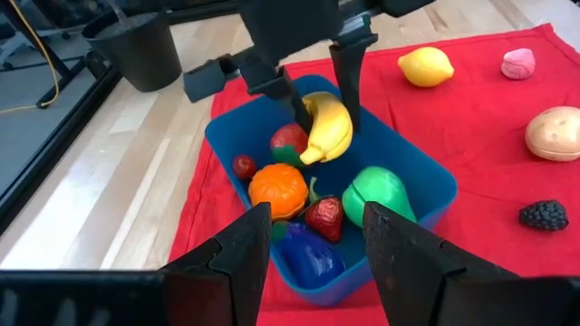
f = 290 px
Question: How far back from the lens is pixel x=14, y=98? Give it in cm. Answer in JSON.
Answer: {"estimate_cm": 251.2}

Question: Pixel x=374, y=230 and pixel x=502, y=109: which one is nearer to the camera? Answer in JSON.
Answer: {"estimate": "pixel x=374, y=230"}

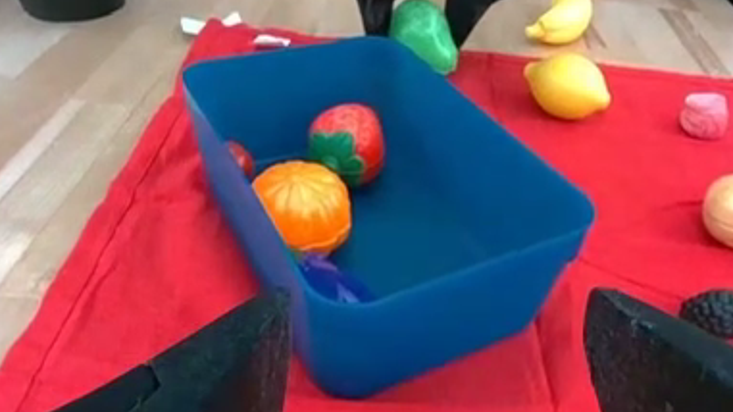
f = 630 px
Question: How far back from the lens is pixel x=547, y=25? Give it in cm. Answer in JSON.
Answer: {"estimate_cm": 52.4}

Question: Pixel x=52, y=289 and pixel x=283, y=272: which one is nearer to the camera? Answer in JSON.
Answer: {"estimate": "pixel x=283, y=272"}

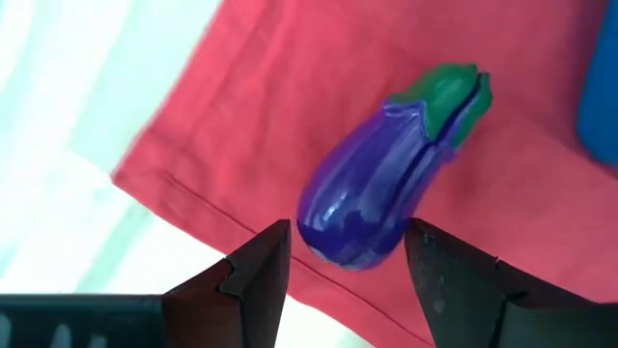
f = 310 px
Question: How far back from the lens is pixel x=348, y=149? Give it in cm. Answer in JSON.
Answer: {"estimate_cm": 9.8}

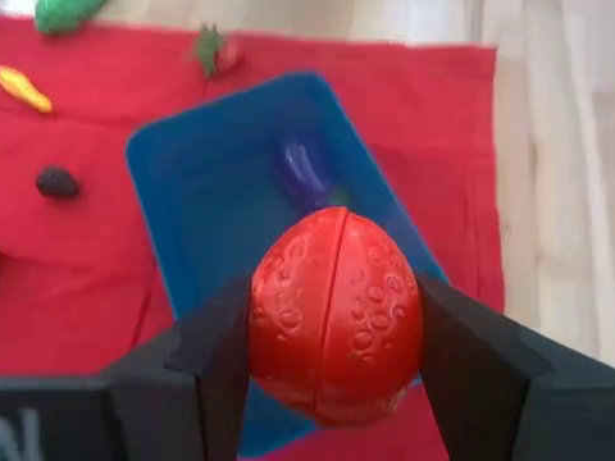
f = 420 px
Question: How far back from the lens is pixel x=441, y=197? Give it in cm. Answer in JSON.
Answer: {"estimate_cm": 29.9}

